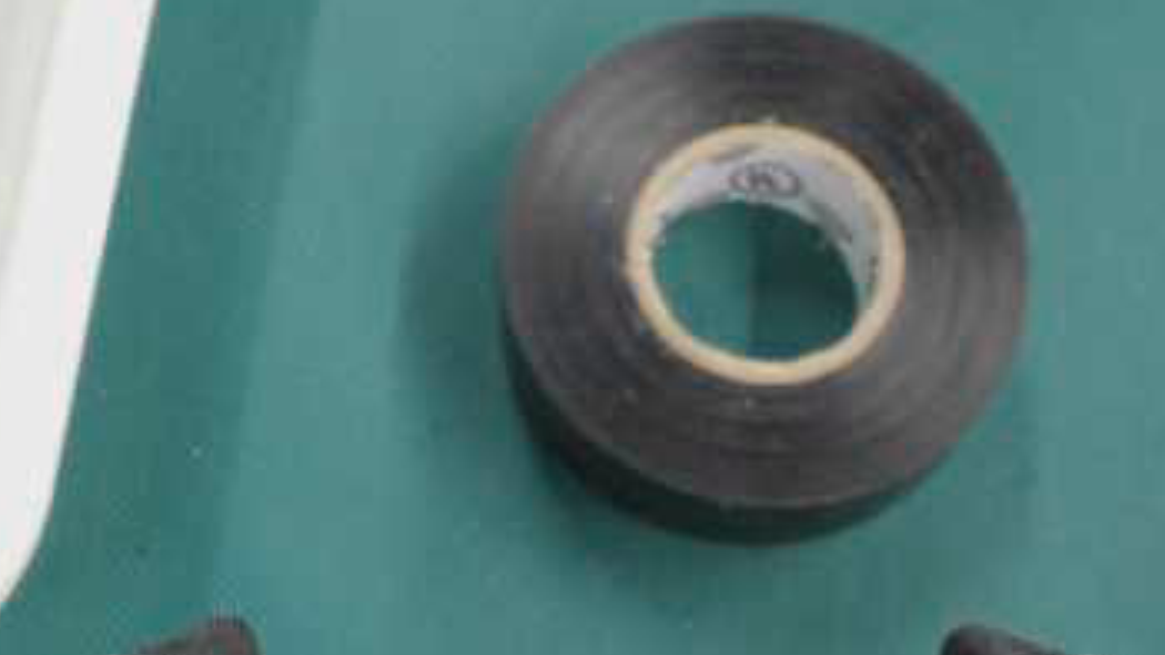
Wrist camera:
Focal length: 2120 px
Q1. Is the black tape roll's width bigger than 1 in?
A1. Yes

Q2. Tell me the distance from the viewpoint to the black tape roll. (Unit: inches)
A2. About 11.2 in.

